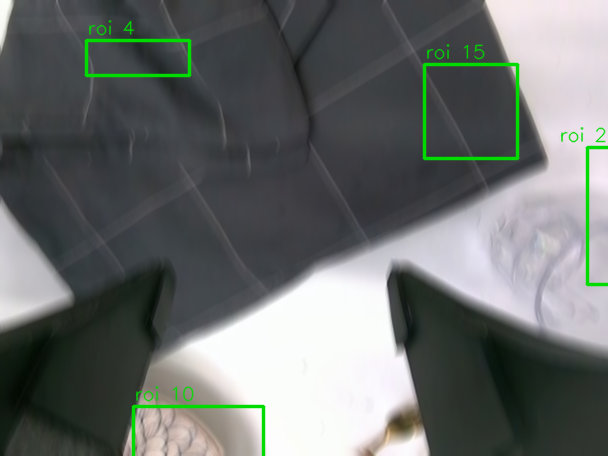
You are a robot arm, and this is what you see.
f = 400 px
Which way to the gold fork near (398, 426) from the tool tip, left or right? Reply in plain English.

Hmm, right.

